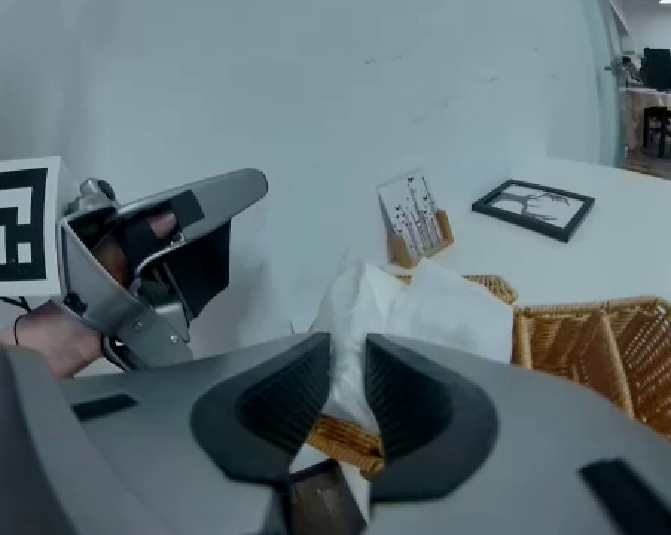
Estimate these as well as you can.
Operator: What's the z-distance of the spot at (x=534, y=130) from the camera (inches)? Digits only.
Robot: 15
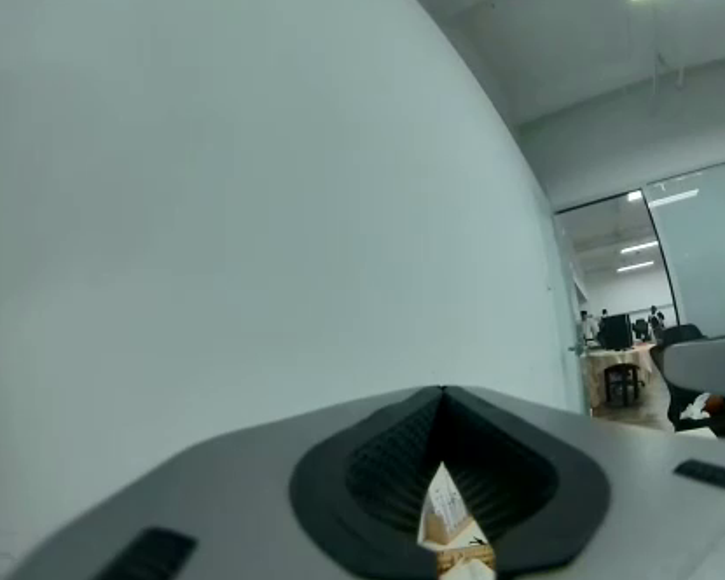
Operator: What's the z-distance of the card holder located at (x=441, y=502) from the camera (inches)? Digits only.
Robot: 16
